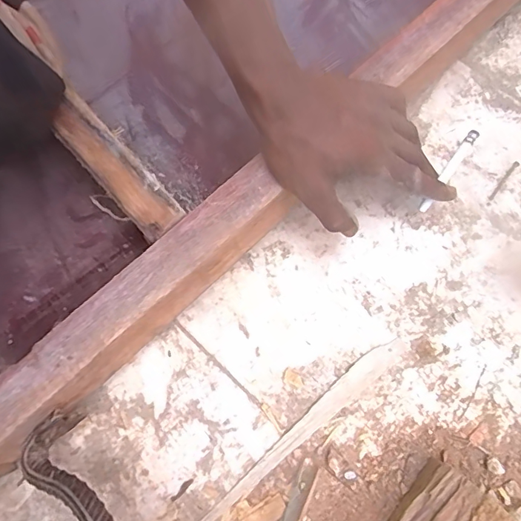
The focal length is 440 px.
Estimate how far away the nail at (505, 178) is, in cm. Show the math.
Edges: (517, 161), (488, 200)
Real span: about 4.9 cm
Span in pixels = sqrt((517 - 488)^2 + (200 - 161)^2) = 49 px
Distance = focal length * real span / span in pixels = 440 * 4.9 / 49 = 44.0 cm
